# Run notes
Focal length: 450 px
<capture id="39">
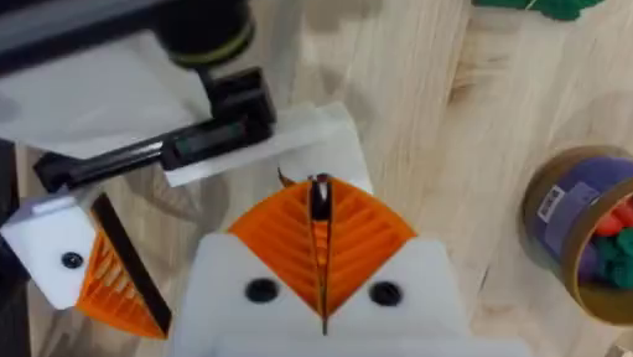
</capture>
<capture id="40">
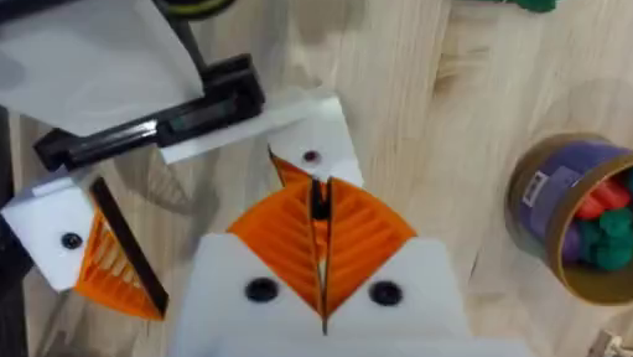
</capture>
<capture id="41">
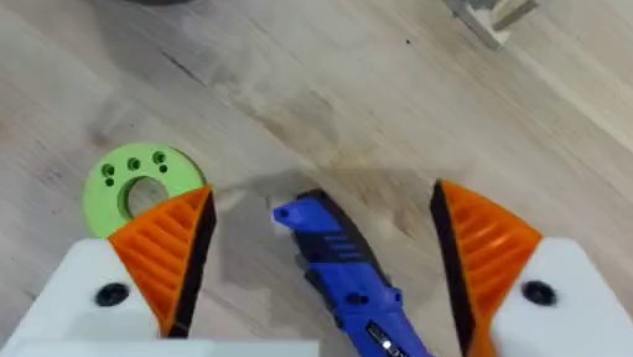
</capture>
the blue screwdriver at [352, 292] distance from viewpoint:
34 cm
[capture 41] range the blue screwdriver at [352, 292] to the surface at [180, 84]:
21 cm
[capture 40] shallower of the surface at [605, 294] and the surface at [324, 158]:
The surface at [324, 158]
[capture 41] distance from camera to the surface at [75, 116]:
36 cm
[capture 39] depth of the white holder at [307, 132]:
20 cm
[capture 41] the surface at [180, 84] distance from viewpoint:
37 cm
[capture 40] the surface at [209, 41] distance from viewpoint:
37 cm
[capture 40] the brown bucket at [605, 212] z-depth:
42 cm
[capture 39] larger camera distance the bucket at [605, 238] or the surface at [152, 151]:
The bucket at [605, 238]
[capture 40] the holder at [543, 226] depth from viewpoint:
39 cm
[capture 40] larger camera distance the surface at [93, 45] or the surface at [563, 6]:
The surface at [563, 6]
